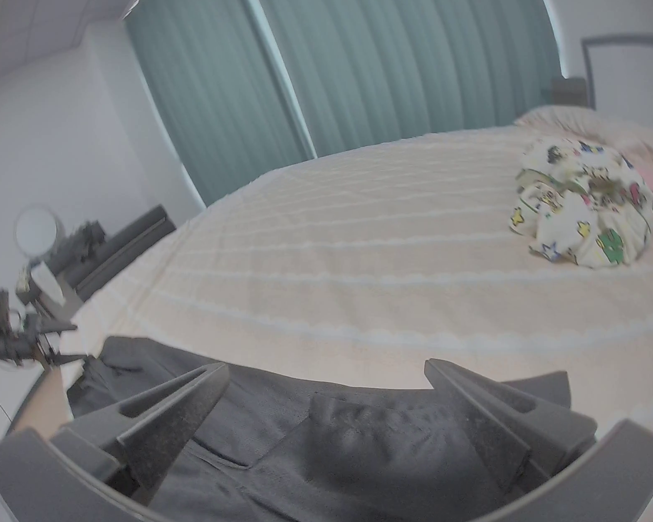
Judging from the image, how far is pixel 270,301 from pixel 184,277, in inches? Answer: roughly 10.7 in
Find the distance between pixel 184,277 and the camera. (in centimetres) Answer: roughly 40.9 cm
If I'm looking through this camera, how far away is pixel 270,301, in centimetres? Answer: roughly 27.0 cm
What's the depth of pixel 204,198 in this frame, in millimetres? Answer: roughly 2162 mm
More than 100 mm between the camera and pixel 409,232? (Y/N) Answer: Y
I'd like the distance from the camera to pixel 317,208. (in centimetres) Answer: roughly 48.7 cm
